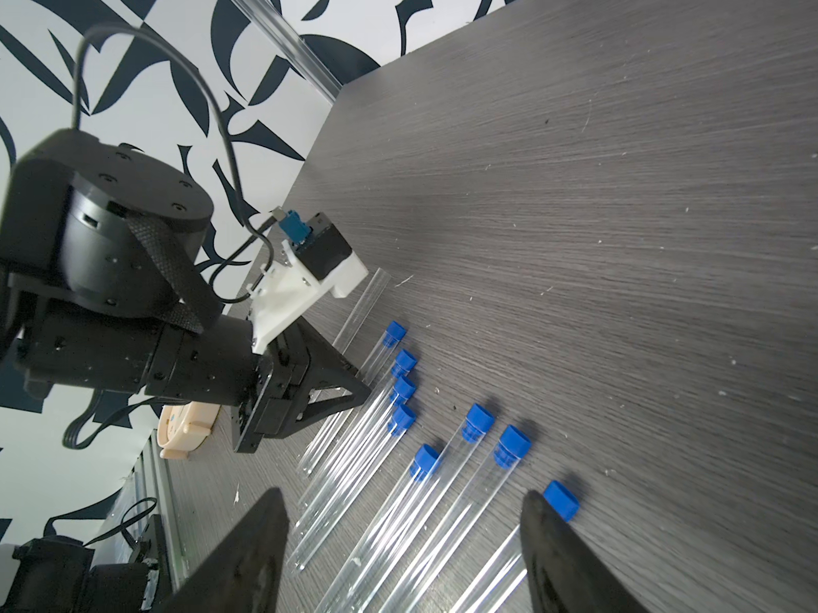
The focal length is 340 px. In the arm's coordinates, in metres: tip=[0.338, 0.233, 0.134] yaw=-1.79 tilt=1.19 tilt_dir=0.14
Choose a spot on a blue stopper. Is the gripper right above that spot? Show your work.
Blue stopper: pixel (565, 499)
Spot straight below the gripper: (574, 529)
Gap right in the image: about 0.002 m
Gap up in the image: about 0.012 m
Image right, in the arm's axes = (cos(yaw), sin(yaw)) = (cos(-1.79), sin(-1.79)) = (-0.217, -0.976)
Image up, in the arm's axes = (-sin(yaw), cos(yaw)) = (0.976, -0.217)
Move = gap right * image right + gap up * image up = 0.002 * (-0.217, -0.976) + 0.012 * (0.976, -0.217) = (0.011, -0.005) m
Target = tip + move = (0.338, 0.233) + (0.011, -0.005) = (0.349, 0.228) m
Length of the move = sqrt(0.011^2 + (-0.005)^2) = 0.012 m
Lined up (within 0.02 m)? 0.012 < 0.02, so yes
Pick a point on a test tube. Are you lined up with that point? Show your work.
Test tube: pixel (500, 575)
Spot straight below the gripper: (574, 529)
Gap right in the image: about -0.045 m
Gap up in the image: about -0.019 m
Image right, in the arm's axes = (cos(yaw), sin(yaw)) = (cos(-1.79), sin(-1.79)) = (-0.217, -0.976)
Image up, in the arm's axes = (-sin(yaw), cos(yaw)) = (0.976, -0.217)
Move = gap right * image right + gap up * image up = -0.045 * (-0.217, -0.976) + (-0.019) * (0.976, -0.217) = (-0.009, 0.048) m
Target = tip + move = (0.338, 0.233) + (-0.009, 0.048) = (0.329, 0.281) m
Length of the move = sqrt((-0.009)^2 + 0.048^2) = 0.049 m
Lined up (within 0.02 m)? 0.049 >= 0.02, so no
